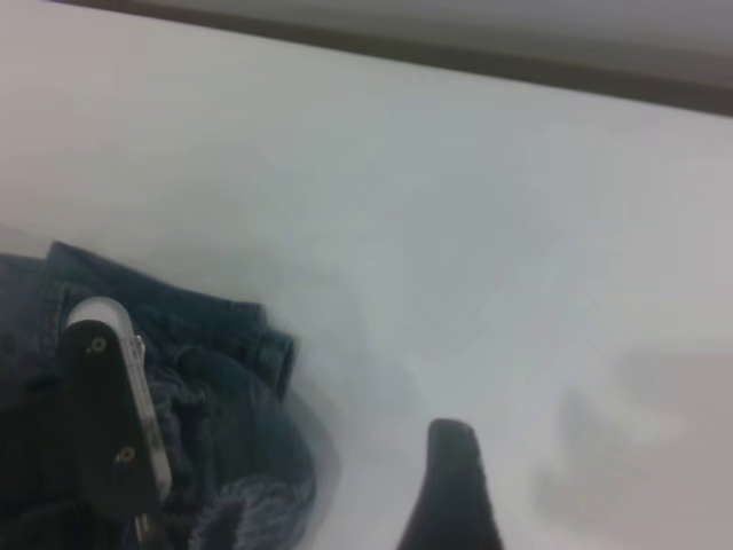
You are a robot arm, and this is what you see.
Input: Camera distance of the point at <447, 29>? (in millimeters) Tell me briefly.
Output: The camera depth at the point at <447, 29> is 481 mm.
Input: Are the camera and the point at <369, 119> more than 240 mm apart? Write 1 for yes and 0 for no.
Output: 1
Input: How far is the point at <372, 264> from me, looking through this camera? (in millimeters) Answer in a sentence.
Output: Seen from the camera, the point at <372, 264> lies at a depth of 425 mm.
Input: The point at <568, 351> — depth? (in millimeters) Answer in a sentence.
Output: Seen from the camera, the point at <568, 351> lies at a depth of 388 mm.
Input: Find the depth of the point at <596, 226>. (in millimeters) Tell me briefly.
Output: The point at <596, 226> sits 402 mm from the camera.
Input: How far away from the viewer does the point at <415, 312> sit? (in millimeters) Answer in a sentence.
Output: The estimated depth of the point at <415, 312> from the camera is 413 mm.
